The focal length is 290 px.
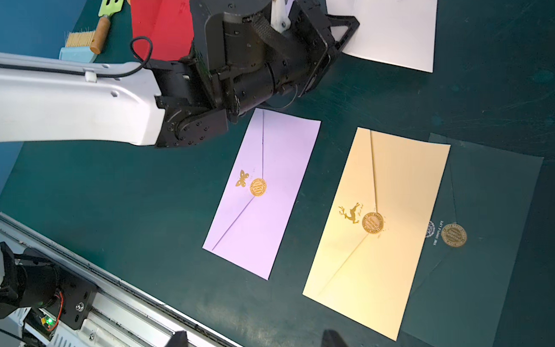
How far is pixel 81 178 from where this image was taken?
0.523 m

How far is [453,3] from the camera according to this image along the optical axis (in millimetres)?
428

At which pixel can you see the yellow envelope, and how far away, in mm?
[397,187], 375 mm

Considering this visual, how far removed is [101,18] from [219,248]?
0.553 m

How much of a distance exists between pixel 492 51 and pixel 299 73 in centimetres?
24.9

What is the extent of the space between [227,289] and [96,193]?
31.5cm

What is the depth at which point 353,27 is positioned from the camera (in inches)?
15.31

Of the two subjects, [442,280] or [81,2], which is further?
[81,2]

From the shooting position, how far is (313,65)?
13.76 inches

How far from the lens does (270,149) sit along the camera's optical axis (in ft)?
1.424

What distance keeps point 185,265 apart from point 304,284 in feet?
0.589

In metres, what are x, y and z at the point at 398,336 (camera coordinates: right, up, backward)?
(0.133, -0.170, -0.327)

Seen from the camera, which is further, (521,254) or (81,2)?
(81,2)

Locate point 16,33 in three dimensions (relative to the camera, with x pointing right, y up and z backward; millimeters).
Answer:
(-582, 289, -592)

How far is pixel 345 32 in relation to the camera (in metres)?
0.378

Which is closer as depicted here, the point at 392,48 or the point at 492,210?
the point at 492,210

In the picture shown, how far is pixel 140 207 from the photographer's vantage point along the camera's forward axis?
46.7cm

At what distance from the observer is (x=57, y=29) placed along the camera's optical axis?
0.660 meters
